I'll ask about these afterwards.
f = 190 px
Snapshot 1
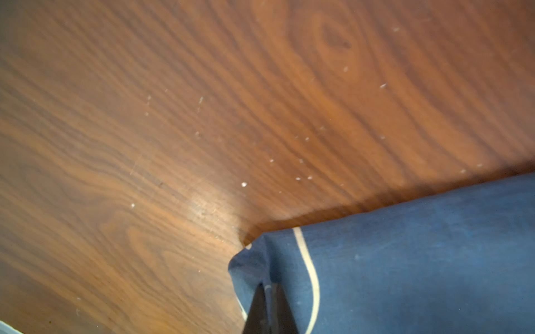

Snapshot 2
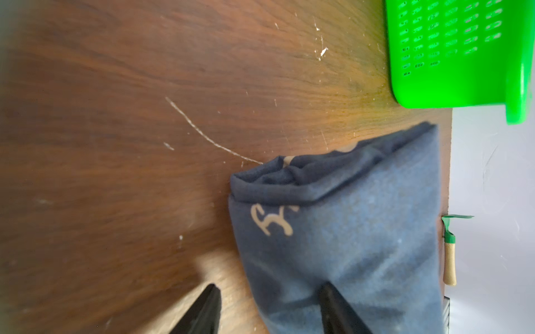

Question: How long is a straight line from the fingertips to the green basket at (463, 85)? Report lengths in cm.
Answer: 24.7

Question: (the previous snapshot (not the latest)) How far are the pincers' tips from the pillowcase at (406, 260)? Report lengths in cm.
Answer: 10.0

